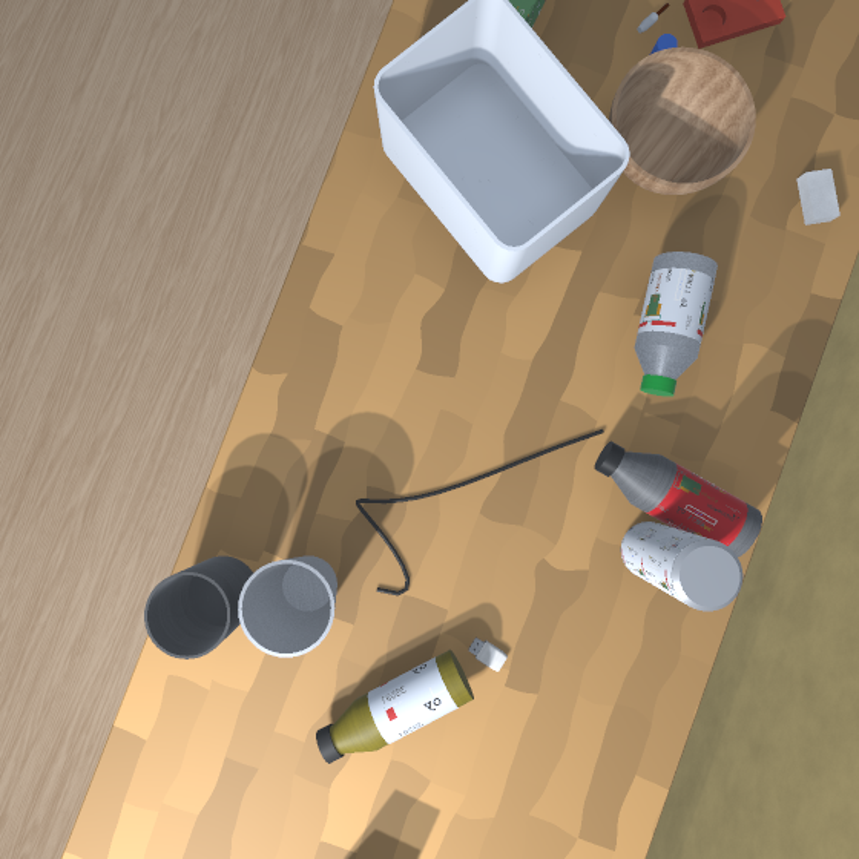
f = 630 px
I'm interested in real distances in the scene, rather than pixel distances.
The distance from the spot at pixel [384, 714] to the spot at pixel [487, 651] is 4.3 inches.
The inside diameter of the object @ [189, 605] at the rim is 2.6 inches.
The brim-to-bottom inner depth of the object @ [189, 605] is 3.3 inches.
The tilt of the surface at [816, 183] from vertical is 89 deg.
